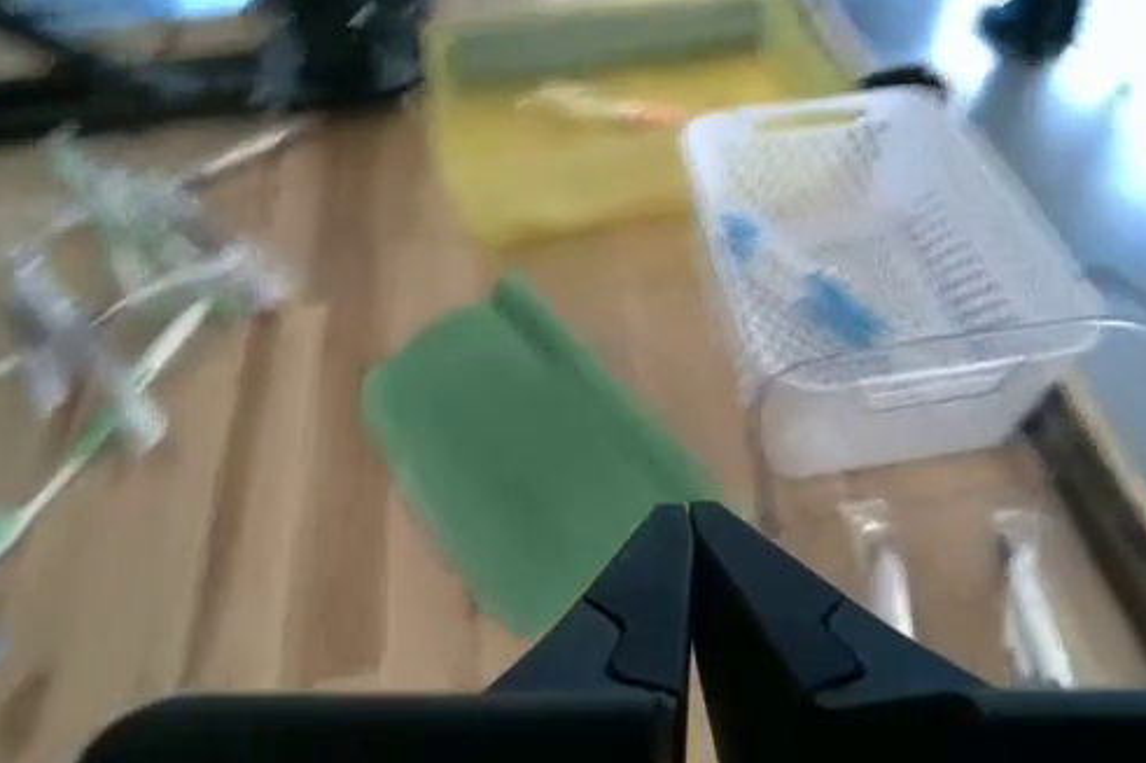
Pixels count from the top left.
Relative to the yellow bin at (692, 50), where is the white perforated basket at (878, 192) along the camera's left/right, up/down and forward/back axes?
A) right: 4 inches / up: 6 inches / back: 5 inches B) right: 4 inches / down: 6 inches / back: 5 inches C) left: 4 inches / down: 6 inches / back: 5 inches D) left: 4 inches / up: 6 inches / back: 5 inches
B) right: 4 inches / down: 6 inches / back: 5 inches
Is a gripper opening of 4 inches wide enough to fit around the white perforated basket at (878, 192)?
A) No B) Yes
A) No
